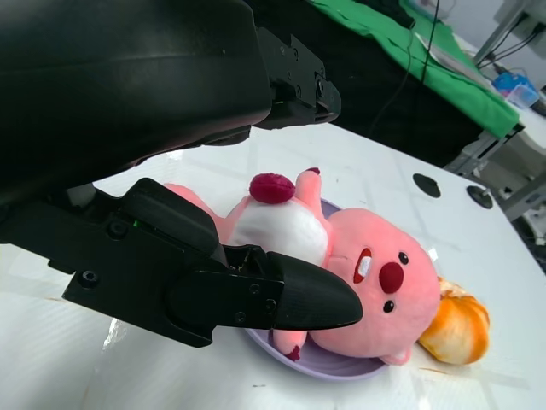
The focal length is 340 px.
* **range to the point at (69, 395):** 20.0 cm
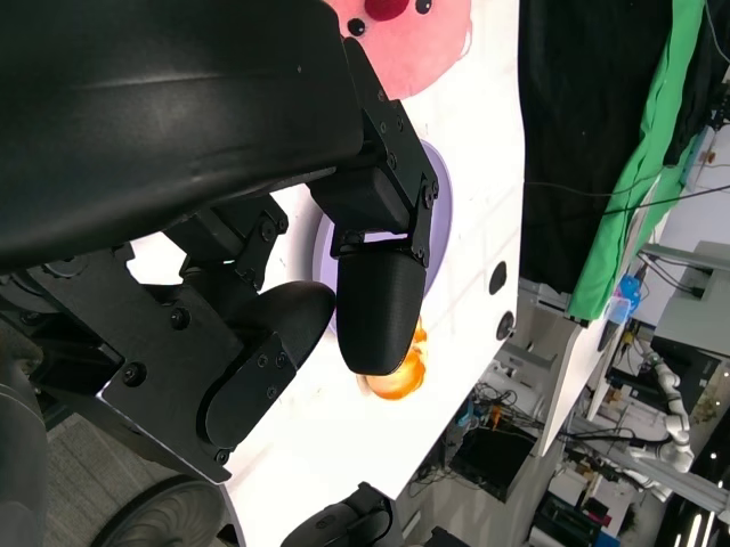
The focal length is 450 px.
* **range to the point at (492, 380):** 251.2 cm
